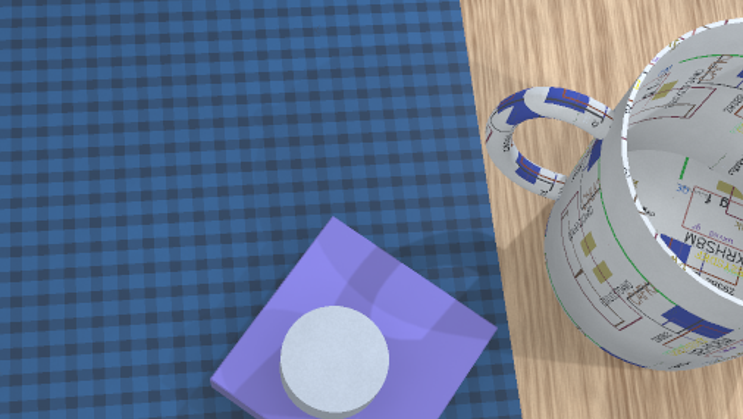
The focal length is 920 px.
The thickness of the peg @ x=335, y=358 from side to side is 3.7 cm.
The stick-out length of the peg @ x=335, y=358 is 1.6 cm.
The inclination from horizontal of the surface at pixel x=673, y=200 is 0 deg.
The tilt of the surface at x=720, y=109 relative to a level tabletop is 88 deg.
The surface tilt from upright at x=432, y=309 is 90 deg.
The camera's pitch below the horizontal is 67 deg.
